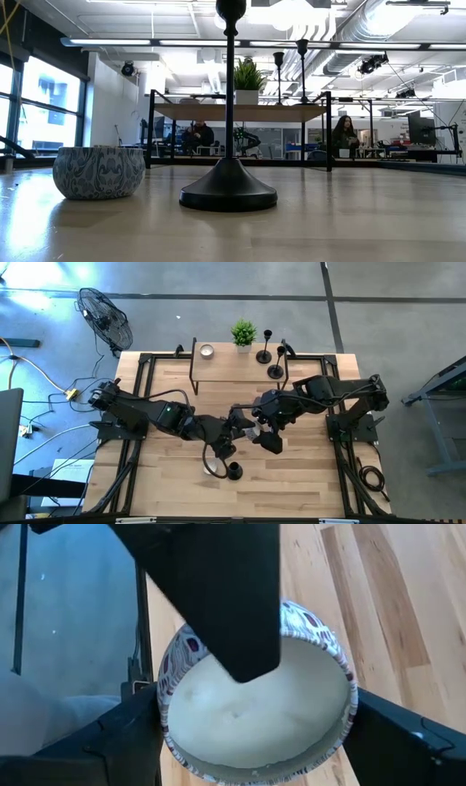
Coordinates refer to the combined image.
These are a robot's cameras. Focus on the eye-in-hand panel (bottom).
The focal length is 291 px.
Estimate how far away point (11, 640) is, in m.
1.96
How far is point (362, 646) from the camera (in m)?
0.40
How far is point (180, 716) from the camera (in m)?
0.09
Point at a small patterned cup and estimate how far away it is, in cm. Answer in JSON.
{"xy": [258, 716], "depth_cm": 9.8}
